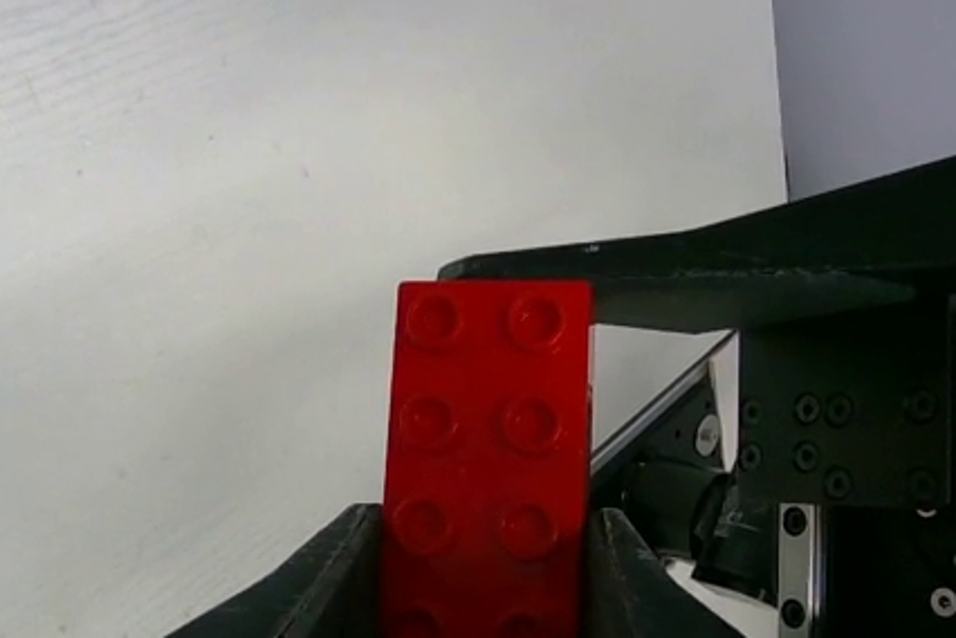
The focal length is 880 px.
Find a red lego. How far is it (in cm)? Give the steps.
Pixel: (485, 468)
Edge pixels: (387, 477), (587, 488)
Apparent size = sqrt((587 - 387)^2 + (488 - 477)^2) = 200 px
True size: about 3.1 cm
Distance = focal length * true size / apparent size = 880 * 3.1 / 200 = 13.6 cm
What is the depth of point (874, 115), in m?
0.634
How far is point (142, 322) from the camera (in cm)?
31.8
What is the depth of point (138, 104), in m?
0.302
